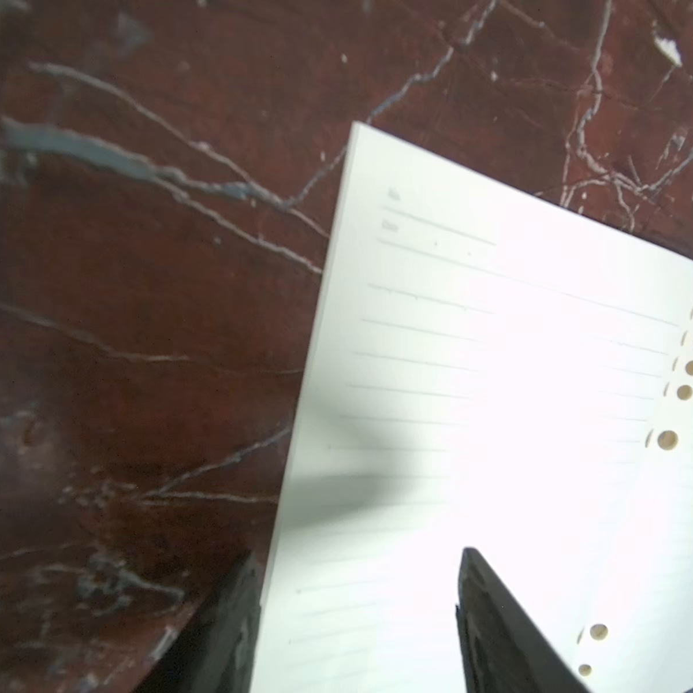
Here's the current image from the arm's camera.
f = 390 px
Report the 3D vector pointing from the gripper's fingertips to the notebook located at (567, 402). Axes: x forward, y left, z up. Units: cm. [3.7, -7.2, 3.2]
With x forward, y left, z up as the camera axes, give the position of the page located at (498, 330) relative to the gripper's fingertips in cm. [1.9, -4.2, 5.4]
